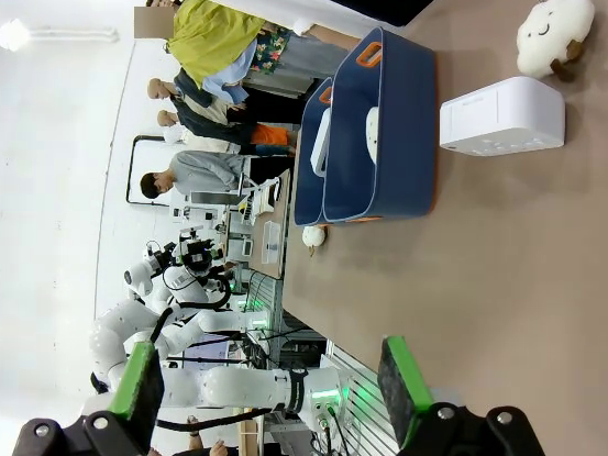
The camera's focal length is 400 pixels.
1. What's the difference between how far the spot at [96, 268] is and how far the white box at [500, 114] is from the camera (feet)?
14.1 feet
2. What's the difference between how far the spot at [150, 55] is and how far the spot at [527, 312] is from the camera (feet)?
14.8 feet
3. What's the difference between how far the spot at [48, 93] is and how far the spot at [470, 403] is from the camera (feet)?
12.8 feet
